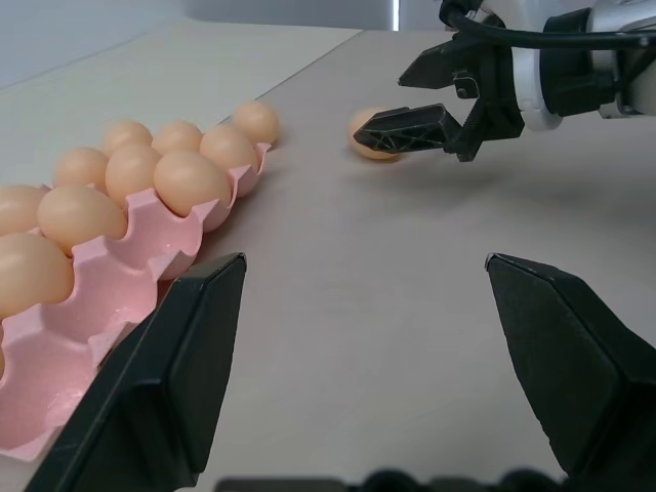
From where the picture was taken, the point at 282,119 is about 16 inches away.
Of the point at 224,141 and the point at 372,159, the one nearer the lens is the point at 224,141.
Between the point at 446,16 and the point at 32,308, the one more in the foreground is the point at 32,308.
From the look of it, the point at 18,443 is 6 inches from the camera.
From the look of it, the point at 44,224 is 9 inches from the camera.
